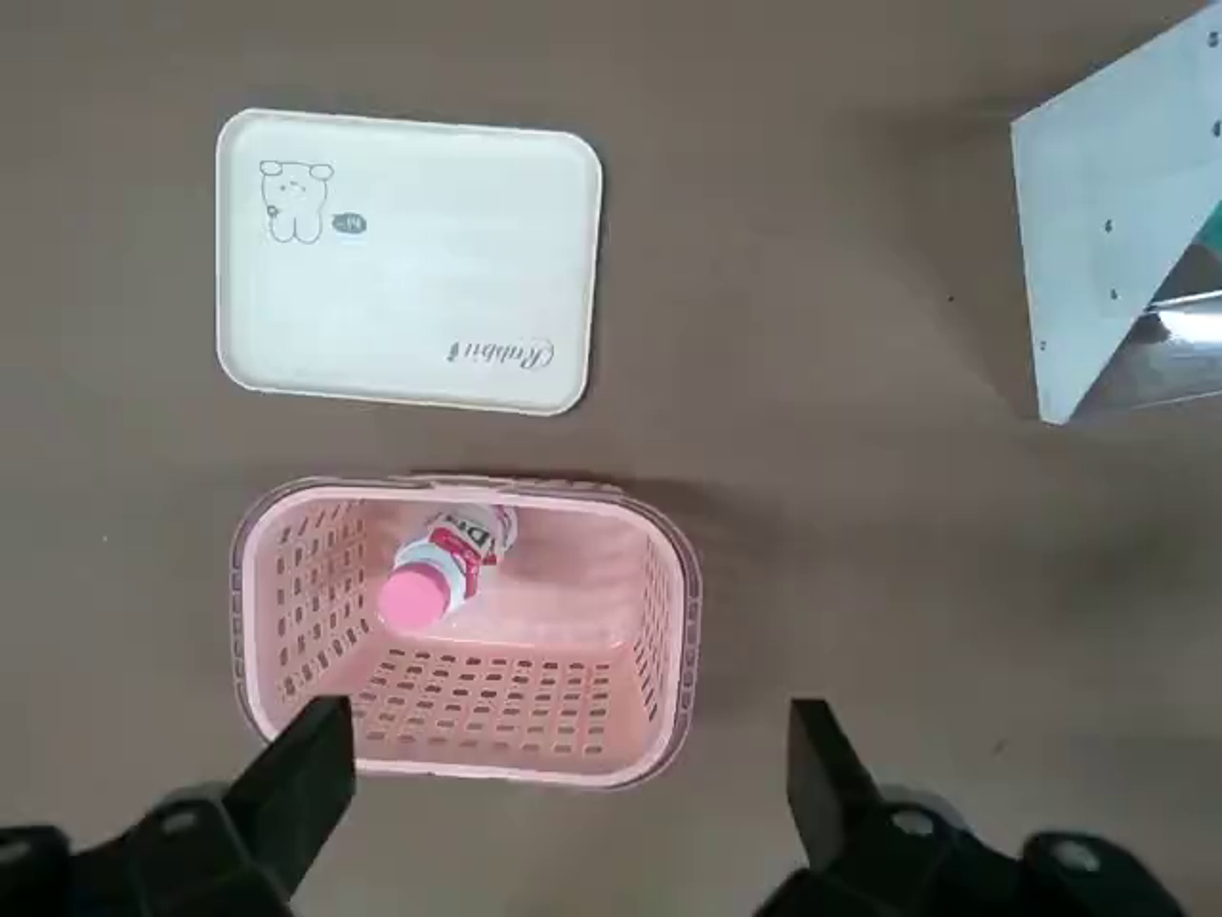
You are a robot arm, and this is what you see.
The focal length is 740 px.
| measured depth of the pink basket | 61.7 cm |
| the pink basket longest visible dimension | 29.8 cm |
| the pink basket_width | 20.2 cm |
